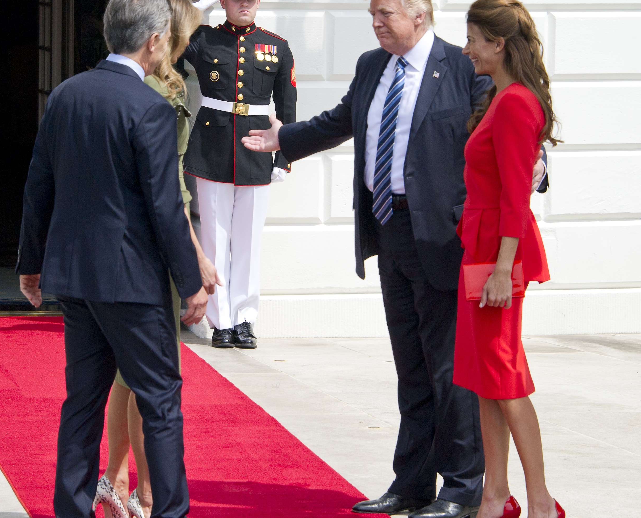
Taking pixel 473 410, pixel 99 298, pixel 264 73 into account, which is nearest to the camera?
pixel 99 298

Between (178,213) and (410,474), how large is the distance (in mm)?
1755

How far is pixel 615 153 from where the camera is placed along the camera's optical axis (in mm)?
14561

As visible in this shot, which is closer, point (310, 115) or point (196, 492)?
point (196, 492)

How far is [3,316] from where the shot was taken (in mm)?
14634

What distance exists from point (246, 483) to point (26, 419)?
1830 mm

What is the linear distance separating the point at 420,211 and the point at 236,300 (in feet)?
19.5

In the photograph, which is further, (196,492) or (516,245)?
(196,492)

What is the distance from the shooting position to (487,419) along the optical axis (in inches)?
268

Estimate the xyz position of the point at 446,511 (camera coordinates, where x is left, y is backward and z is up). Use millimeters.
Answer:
(-388, -7244, -775)

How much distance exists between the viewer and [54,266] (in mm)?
6222

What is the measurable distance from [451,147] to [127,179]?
1582 mm

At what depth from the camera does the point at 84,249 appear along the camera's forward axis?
6.13 metres

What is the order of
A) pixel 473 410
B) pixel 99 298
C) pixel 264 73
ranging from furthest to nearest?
1. pixel 264 73
2. pixel 473 410
3. pixel 99 298

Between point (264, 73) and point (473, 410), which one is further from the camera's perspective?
point (264, 73)

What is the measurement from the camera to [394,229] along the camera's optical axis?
7.51m

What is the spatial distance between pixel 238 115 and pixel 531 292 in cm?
243

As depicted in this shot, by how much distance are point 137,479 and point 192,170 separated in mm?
5681

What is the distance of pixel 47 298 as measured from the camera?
15230 mm

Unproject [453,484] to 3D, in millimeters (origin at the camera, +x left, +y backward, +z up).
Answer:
(-415, -7334, -700)

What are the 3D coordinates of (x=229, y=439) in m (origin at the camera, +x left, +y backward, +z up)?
(0.35, -9.07, -0.69)

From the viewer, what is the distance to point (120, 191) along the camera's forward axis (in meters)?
6.07

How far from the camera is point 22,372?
11.4 meters
